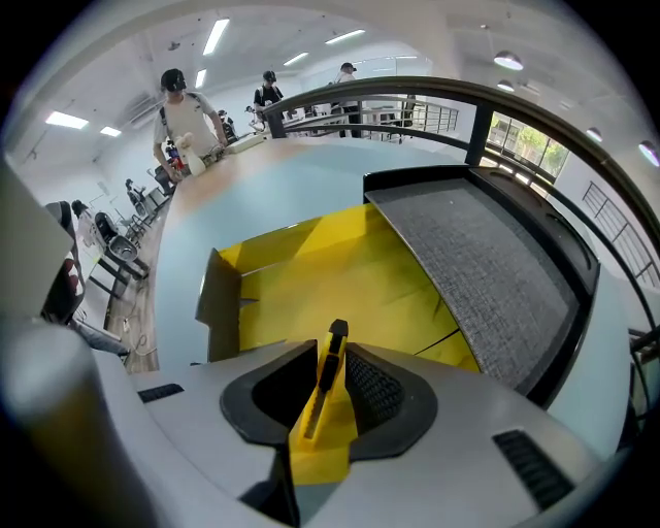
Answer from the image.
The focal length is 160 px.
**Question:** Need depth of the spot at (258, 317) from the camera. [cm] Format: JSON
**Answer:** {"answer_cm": 14.8}

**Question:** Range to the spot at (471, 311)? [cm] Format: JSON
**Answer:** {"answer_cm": 6.7}

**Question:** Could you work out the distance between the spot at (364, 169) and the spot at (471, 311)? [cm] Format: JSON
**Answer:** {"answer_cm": 37.1}

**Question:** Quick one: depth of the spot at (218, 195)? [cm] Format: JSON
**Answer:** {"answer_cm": 40.6}

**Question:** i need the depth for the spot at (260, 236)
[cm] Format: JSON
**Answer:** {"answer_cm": 15.3}

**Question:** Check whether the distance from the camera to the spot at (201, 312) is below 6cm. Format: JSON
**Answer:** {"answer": false}

